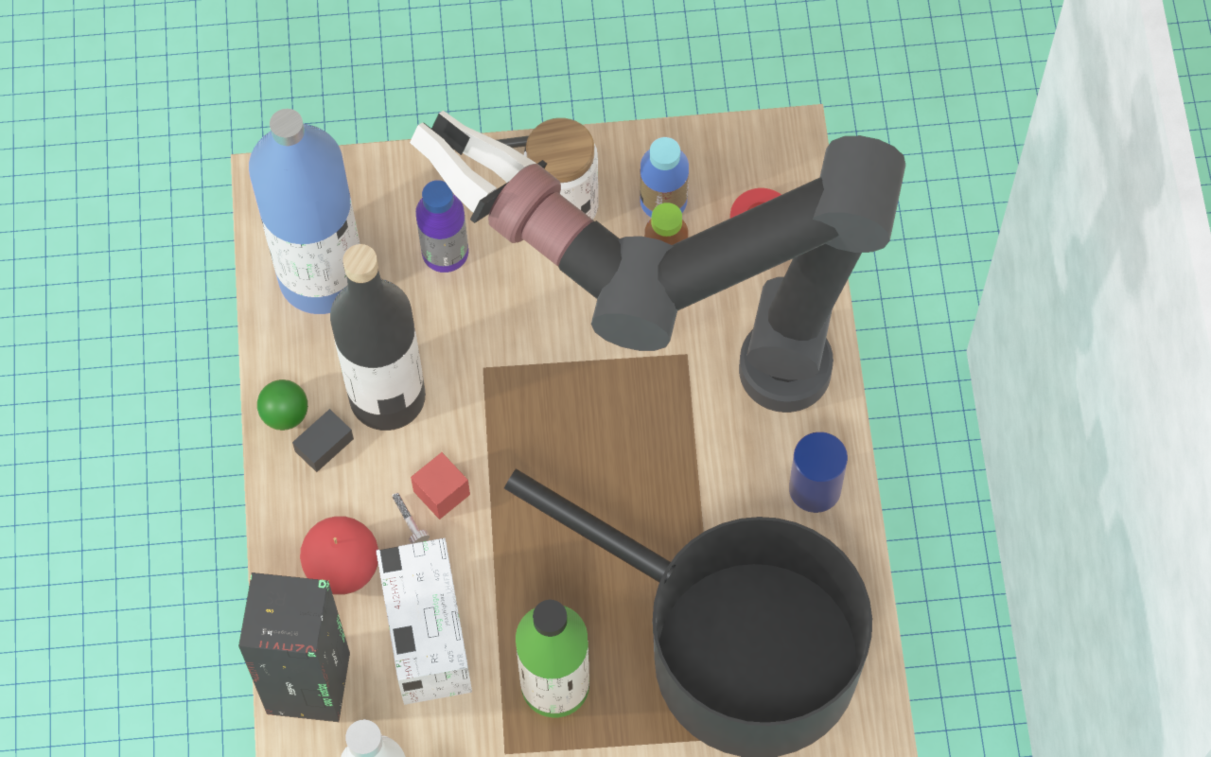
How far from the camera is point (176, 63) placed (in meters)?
3.62

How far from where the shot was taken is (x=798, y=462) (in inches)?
100.00

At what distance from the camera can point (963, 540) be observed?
3.33 m

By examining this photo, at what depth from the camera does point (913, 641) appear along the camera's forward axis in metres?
3.28

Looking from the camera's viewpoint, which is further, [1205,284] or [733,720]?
[733,720]

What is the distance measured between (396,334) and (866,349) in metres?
1.10

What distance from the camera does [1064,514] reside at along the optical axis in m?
2.89

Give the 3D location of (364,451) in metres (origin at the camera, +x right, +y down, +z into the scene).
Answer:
(-0.236, 0.072, 2.637)

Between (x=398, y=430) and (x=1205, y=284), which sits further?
(x=398, y=430)

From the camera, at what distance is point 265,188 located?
97.78 inches

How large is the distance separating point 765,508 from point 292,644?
0.52m

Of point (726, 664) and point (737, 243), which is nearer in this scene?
point (737, 243)

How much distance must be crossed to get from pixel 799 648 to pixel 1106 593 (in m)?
0.37

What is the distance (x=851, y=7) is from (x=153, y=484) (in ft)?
3.73

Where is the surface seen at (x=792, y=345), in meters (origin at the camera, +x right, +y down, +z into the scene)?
(0.176, -0.031, 2.531)

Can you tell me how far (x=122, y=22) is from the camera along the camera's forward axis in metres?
3.64

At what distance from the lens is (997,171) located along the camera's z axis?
3.54m
